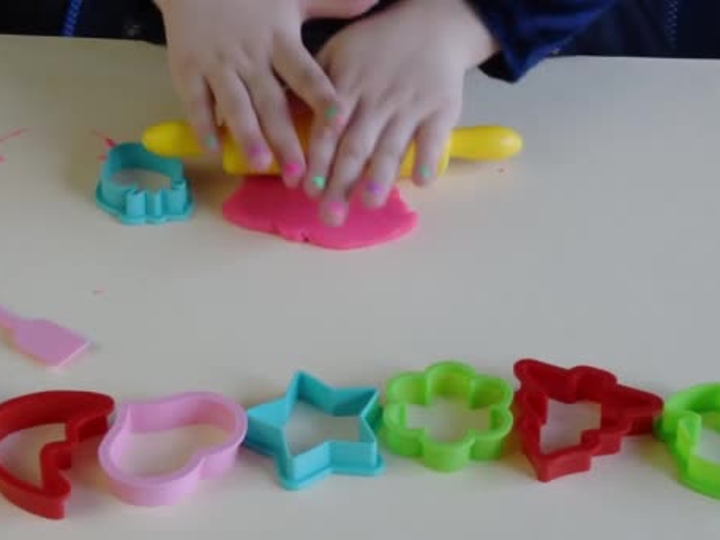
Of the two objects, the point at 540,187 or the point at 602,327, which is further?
the point at 540,187

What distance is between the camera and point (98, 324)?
1.81 ft

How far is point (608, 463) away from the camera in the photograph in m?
0.49

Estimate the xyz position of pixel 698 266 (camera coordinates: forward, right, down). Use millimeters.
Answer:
(598, 167, -2)

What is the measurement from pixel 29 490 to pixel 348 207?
0.23 metres

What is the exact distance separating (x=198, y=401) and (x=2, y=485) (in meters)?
0.09

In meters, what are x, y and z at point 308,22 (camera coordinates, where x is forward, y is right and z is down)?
(0.77, -0.03, -0.16)

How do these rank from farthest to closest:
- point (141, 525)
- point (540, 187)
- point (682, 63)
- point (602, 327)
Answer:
point (682, 63)
point (540, 187)
point (602, 327)
point (141, 525)

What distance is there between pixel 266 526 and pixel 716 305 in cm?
25

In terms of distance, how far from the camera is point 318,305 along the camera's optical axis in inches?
22.4

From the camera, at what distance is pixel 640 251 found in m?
0.61

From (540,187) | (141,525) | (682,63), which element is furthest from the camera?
(682,63)

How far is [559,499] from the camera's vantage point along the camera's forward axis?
0.48 metres

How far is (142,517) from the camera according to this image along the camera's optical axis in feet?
1.53

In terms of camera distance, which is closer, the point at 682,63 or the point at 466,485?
the point at 466,485

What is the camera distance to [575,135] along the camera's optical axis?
0.70m

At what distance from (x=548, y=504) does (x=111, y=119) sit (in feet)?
1.20

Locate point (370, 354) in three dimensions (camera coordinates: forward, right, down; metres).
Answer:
(0.54, 0.00, 0.04)

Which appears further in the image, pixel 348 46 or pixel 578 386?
pixel 348 46

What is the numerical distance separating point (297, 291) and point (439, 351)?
79 mm

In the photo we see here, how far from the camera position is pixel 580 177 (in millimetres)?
666

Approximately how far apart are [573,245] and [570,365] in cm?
10

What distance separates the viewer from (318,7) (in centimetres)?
72
